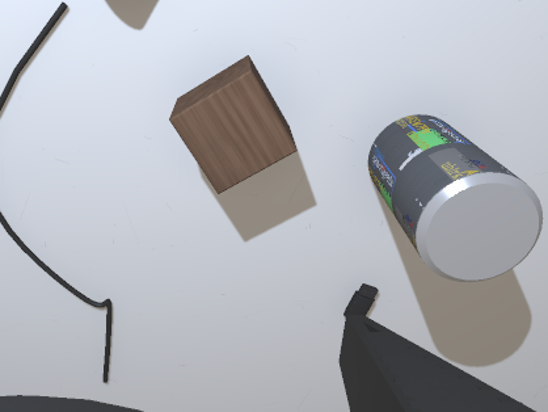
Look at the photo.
- The plug at (361, 301) or the can at (454, 200): which one is nearer the camera?
- The can
- i need the depth for the surface at (213, 323)
- 18.1 inches
- How far is the block at (232, 125) from me, looking through this camera?
- 12.9 inches
- distance from the plug at (361, 301) to the block at (232, 125)?
- 7.8 inches
- What is the true 3D distance from the surface at (144, 46) to the can at (454, 200)?
- 8.7 inches
- Work out whether the surface at (317, 259) or the surface at (169, 55) is the more distant one.
- The surface at (317, 259)
- Is the surface at (466, 231) in excess of 6 inches from the lens?
- Yes
- Can you see whether the surface at (129, 261) or the surface at (144, 46) is farther from the camera?
- The surface at (129, 261)
